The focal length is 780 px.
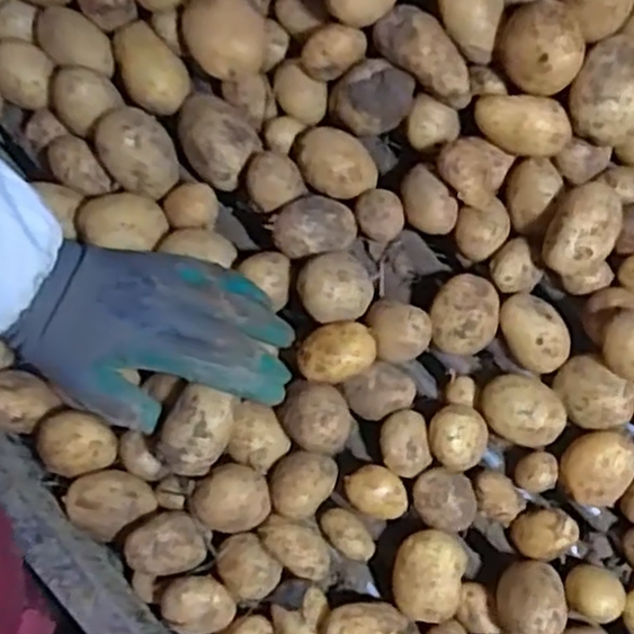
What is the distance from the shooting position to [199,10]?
578 millimetres

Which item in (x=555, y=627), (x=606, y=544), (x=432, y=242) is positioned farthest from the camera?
(x=432, y=242)

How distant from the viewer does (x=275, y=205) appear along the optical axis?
0.57 m

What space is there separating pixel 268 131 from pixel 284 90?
32 mm

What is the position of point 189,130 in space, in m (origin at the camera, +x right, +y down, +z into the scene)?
(-0.083, -0.125, 0.593)

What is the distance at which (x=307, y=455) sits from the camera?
520mm

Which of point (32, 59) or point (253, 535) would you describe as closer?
point (253, 535)

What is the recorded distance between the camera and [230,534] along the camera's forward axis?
0.53 m

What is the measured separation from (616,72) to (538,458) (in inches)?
10.21

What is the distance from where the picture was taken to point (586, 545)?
0.51m

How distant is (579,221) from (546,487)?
0.18 metres

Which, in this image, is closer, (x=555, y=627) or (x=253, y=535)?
(x=555, y=627)

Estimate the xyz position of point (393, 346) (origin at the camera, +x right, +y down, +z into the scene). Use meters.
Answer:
(0.052, 0.021, 0.522)

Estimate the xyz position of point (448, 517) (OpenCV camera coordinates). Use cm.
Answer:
(8.7, 13.2, 49.8)

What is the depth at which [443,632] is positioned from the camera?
489 mm

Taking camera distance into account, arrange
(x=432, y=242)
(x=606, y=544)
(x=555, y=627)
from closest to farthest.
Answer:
(x=555, y=627), (x=606, y=544), (x=432, y=242)

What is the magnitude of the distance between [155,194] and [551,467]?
0.34 metres

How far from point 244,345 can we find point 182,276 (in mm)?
59

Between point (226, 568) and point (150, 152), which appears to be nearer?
point (226, 568)

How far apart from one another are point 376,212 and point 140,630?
1.040ft

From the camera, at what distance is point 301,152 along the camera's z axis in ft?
1.88

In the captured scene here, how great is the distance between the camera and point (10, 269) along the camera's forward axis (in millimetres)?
488

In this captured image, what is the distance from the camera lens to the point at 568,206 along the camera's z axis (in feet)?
1.66
